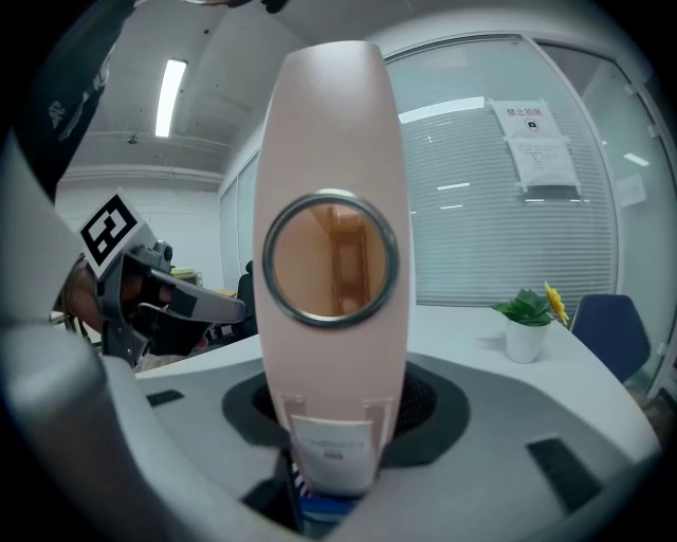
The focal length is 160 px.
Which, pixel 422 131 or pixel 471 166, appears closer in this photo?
pixel 471 166

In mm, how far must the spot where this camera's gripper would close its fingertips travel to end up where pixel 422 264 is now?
830

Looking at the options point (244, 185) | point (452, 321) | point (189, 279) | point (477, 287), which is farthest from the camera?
point (244, 185)

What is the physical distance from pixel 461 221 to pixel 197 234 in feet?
14.778

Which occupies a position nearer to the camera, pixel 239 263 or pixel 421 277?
pixel 421 277

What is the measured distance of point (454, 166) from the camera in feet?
2.115

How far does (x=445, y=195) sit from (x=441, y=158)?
0.217 m

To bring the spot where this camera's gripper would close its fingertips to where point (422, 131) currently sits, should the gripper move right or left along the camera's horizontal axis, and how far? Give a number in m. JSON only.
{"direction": "right", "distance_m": 0.497}

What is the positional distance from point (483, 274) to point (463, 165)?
0.562 meters

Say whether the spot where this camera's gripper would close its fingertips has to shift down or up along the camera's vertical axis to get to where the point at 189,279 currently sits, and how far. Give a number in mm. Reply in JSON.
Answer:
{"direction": "down", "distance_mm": 113}

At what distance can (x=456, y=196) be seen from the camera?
66.3 centimetres

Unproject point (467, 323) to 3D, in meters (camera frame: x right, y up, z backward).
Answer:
(0.476, -0.216, -0.478)

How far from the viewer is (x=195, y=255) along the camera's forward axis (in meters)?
2.890

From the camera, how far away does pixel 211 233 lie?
3.130 m

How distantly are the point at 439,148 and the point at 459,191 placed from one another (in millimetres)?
270

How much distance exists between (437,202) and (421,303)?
1.784ft

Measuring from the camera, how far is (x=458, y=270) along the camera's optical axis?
2.264 ft

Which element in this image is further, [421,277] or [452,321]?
[421,277]

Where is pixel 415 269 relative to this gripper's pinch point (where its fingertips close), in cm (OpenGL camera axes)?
(42.2, 3.1, -70.9)

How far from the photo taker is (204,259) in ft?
9.902

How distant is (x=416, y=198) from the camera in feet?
2.580

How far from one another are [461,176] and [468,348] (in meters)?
0.792

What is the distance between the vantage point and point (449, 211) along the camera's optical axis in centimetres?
69.5

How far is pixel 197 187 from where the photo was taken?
290.1 cm

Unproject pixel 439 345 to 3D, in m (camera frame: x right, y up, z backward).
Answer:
(0.300, -0.239, -0.399)

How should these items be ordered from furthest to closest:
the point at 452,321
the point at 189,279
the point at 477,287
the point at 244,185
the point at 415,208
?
1. the point at 244,185
2. the point at 189,279
3. the point at 415,208
4. the point at 477,287
5. the point at 452,321

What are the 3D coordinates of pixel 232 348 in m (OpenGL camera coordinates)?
(-0.395, -0.310, -0.488)
